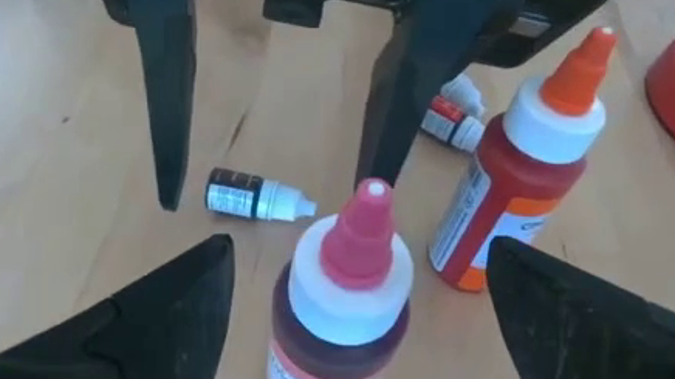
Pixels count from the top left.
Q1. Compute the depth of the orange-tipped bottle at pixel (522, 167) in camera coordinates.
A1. Approximately 16.2 centimetres.

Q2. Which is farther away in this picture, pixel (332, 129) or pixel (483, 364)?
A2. Pixel (332, 129).

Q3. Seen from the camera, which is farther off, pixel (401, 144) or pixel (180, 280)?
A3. Pixel (401, 144).

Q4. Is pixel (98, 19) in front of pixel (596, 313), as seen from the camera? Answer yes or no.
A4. No.

